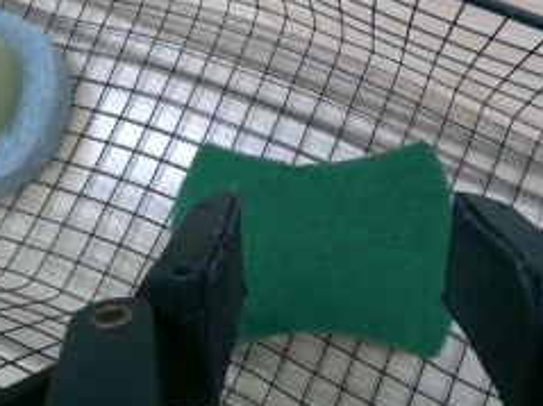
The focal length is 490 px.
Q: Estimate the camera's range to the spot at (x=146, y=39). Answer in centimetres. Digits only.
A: 22.3
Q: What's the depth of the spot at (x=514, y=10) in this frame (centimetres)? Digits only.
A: 12.8
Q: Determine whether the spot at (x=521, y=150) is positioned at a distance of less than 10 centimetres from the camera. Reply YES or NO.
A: NO.
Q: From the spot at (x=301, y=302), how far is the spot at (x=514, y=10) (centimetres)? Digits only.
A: 11.0
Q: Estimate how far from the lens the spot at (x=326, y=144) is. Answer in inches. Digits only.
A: 8.0
